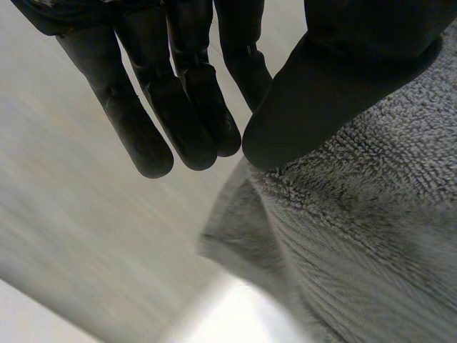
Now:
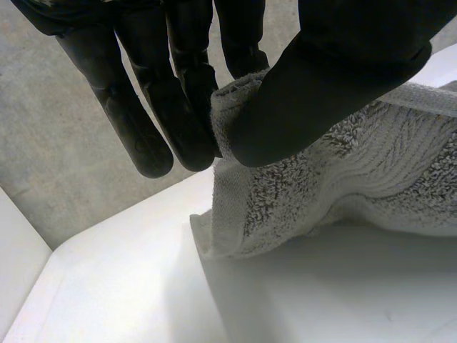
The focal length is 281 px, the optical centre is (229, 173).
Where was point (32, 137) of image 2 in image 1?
[85, 258]
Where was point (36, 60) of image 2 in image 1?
[64, 181]
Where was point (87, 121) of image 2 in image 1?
[132, 220]
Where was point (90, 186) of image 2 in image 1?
[157, 283]
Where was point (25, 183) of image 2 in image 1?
[94, 306]
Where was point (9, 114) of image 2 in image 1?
[56, 245]
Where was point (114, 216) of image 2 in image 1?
[192, 305]
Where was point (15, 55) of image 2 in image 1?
[42, 185]
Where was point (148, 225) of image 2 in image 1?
[236, 310]
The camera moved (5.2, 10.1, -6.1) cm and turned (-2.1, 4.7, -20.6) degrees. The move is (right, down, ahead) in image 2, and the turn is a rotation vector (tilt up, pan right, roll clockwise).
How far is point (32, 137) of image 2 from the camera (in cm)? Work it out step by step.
Match in image 1: (85, 258)
Lens distortion: small
Corrected for the turn = (85, 258) rotated by (2.1, -4.7, 20.6) degrees = (36, 189)
Parallax in y = 189 - 137 = 52 px
Pixels from centre = 189 - 173 = 16 px
Depth = (focal length × move down - pixels from centre × move ahead) / parallax = (281 × 10.1 - 16 × (-6.1)) / 52 = (2838.1 - (-97.6)) / 52 = 2935.7 / 52 = 56.5 cm
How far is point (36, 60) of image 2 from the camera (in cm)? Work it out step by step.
Match in image 1: (64, 181)
Lens distortion: small
Corrected for the turn = (64, 181) rotated by (2.1, -4.7, 20.6) degrees = (41, 105)
Parallax in y = 105 - 60 = 45 px
Pixels from centre = 105 - 173 = -68 px
Depth = (focal length × move down - pixels from centre × move ahead) / parallax = (281 × 10.1 - (-68) × (-6.1)) / 45 = (2838.1 - 414.8) / 45 = 2423.3 / 45 = 53.9 cm
